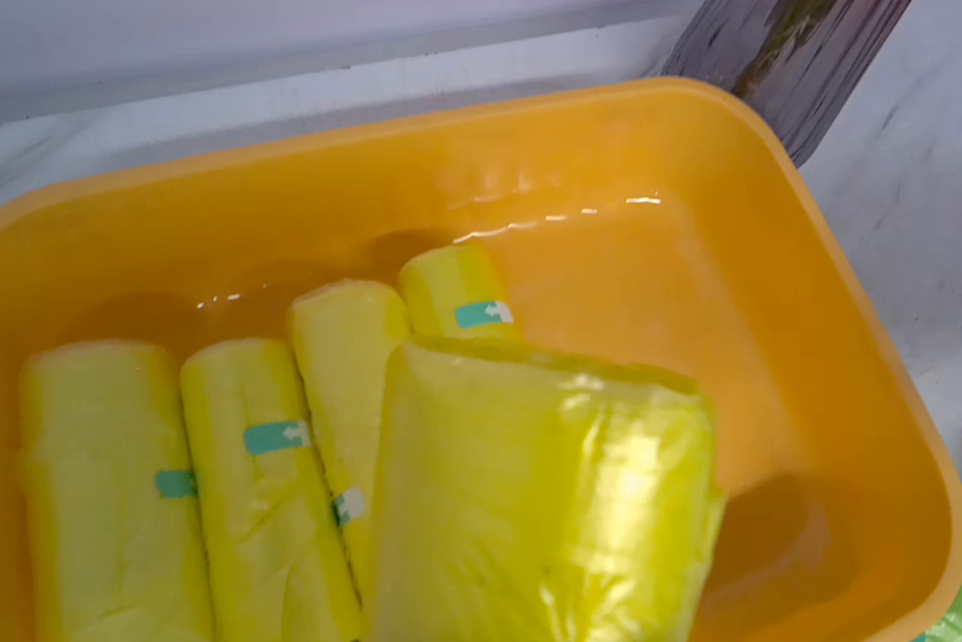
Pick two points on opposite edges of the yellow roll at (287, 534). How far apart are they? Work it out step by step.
Real span ≈ 4.4 cm
Edge pixels: (206, 546), (335, 528)
Span in the image = √((335 - 206)² + (546 - 528)²) = 130 px
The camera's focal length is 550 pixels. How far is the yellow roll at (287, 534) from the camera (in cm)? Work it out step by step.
Depth = focal length × real span / span in the image = 550 × 4.4 / 130 = 18.6 cm
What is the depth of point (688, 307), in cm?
30.5
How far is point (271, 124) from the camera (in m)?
0.30
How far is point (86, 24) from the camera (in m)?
0.30
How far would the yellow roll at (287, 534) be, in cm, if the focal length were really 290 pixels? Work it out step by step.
Depth = focal length × real span / span in the image = 290 × 4.4 / 130 = 9.8 cm
